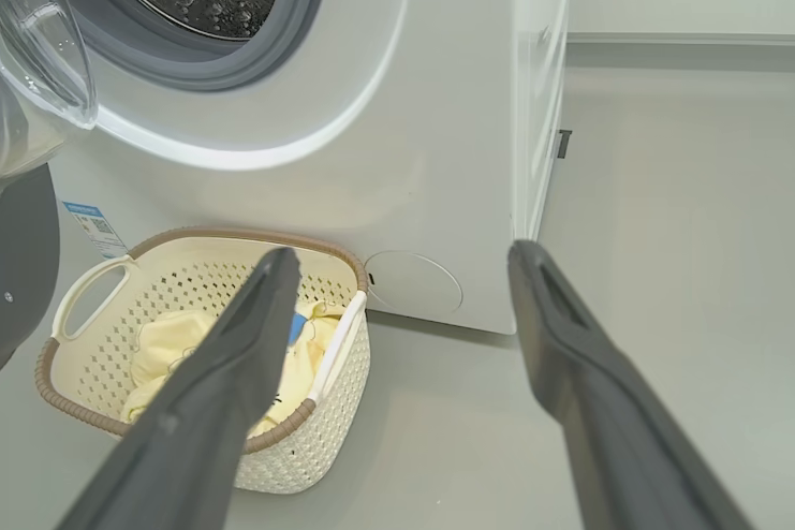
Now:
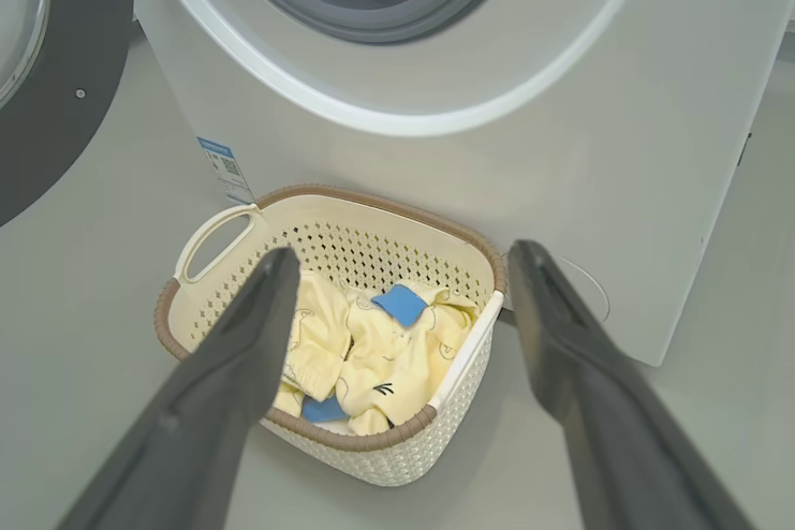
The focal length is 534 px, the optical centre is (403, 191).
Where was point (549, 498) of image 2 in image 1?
[435, 470]
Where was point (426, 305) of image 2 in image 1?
[306, 319]
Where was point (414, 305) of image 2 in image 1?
[295, 322]
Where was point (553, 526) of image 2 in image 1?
[440, 493]
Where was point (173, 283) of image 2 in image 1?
[51, 342]
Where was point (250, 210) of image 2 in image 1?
[124, 262]
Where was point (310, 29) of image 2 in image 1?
[158, 85]
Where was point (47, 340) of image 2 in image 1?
out of view
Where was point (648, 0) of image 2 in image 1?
[417, 31]
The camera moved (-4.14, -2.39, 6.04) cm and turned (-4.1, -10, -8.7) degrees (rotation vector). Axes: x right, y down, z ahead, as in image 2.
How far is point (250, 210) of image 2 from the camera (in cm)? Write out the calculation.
Same point in image 1: (124, 262)
Lens distortion: small
Without the rotation = (124, 262) rotated by (4.1, 10, 8.7) degrees = (230, 187)
Disparity in y = 187 - 210 = -23 px
Pixels from centre = 187 - 191 = -4 px
Depth = (focal length * move down - pixels from centre * move ahead) / disparity = (534 * (-2.39) - (-4) * 6.04) / (-23) = (-1276.26 - (-24.16)) / (-23) = -1252.1 / (-23) = 54.4 cm
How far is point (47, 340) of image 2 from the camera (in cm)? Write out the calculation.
Same point in image 1: out of view, so can't triangulate
Depth by eye ≈ 63.2 cm
